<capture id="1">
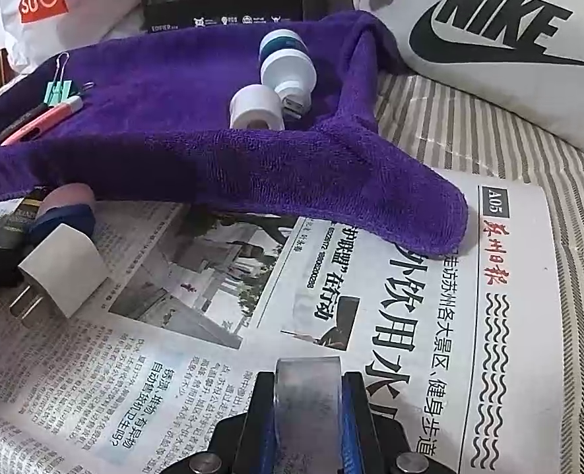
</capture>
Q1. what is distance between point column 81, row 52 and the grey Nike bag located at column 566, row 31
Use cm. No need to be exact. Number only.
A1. 43

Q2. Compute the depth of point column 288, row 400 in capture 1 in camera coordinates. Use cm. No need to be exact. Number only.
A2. 11

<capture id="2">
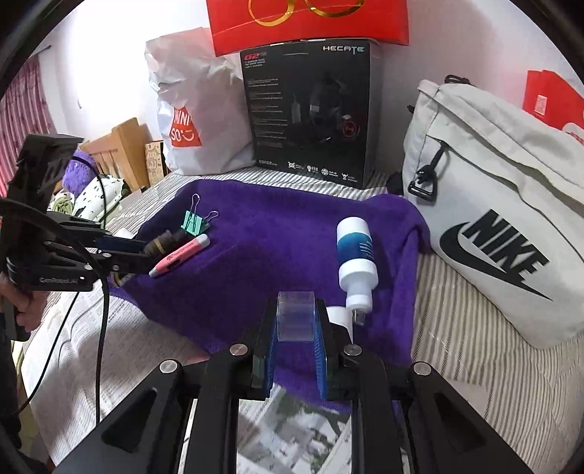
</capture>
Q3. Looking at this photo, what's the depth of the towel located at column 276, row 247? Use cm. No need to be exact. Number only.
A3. 26

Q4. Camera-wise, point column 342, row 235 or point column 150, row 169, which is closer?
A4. point column 342, row 235

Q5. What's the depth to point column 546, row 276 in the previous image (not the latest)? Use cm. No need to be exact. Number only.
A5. 14

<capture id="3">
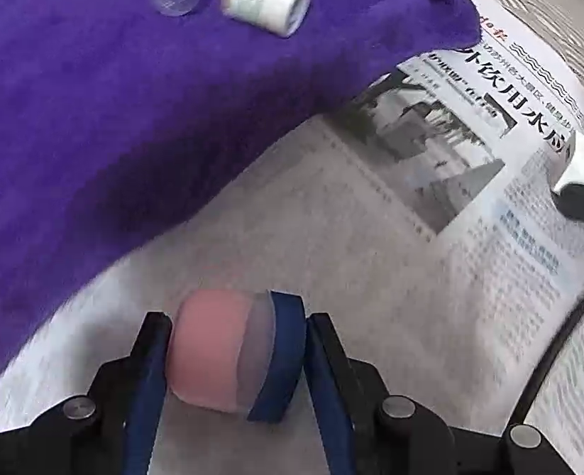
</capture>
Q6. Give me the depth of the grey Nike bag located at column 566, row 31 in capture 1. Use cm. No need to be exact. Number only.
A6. 19

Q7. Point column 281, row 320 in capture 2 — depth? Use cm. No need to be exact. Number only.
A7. 10

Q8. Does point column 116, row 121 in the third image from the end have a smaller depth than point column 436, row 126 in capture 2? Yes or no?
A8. No

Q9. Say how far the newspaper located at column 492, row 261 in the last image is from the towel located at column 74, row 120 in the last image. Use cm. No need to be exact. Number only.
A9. 17

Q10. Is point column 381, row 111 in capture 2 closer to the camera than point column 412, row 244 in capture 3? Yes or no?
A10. No

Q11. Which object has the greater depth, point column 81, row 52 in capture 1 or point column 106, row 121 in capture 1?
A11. point column 81, row 52 in capture 1

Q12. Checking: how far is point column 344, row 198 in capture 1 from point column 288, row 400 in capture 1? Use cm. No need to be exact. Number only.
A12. 9

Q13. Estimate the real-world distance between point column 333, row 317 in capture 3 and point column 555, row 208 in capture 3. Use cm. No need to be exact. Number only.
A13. 12

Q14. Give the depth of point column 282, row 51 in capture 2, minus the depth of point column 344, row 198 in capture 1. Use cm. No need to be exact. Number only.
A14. 8

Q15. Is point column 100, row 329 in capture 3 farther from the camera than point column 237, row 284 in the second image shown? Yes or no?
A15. No

